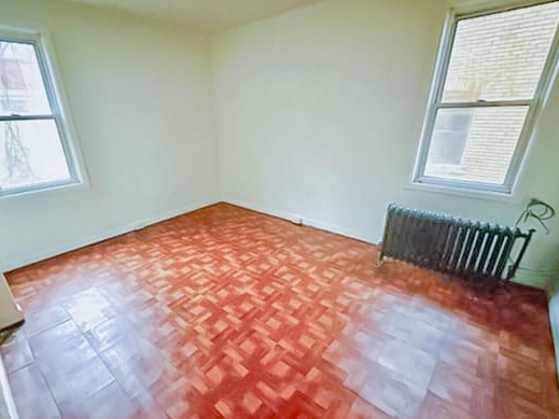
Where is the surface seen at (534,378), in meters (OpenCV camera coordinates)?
(1.41, 0.95, 1.64)

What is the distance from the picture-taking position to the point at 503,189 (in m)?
2.49

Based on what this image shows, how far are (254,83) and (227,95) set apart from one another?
0.51m

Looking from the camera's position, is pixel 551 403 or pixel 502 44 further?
pixel 502 44

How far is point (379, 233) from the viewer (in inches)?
123

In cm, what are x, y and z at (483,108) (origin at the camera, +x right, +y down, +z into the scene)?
(162, -80, 247)

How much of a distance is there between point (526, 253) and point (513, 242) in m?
0.39

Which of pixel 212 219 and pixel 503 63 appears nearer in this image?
pixel 503 63

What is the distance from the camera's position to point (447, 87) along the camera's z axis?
258 cm

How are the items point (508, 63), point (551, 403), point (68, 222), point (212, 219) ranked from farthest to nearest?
point (212, 219)
point (68, 222)
point (508, 63)
point (551, 403)

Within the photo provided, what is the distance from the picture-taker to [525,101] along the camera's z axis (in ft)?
7.55

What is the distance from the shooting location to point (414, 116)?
269 cm

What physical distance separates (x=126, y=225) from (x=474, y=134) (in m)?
3.72

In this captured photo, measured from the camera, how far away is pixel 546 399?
1.53 meters

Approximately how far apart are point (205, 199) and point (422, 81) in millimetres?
3063

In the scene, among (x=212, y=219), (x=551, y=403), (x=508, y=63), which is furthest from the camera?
(x=212, y=219)

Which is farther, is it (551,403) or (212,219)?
(212,219)

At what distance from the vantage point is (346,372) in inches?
62.7

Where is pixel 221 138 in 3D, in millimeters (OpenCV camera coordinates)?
(-902, -1051, 4179)

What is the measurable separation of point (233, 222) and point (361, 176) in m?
1.69

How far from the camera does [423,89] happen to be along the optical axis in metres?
2.60

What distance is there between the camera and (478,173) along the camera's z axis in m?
2.60

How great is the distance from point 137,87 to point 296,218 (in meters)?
2.45
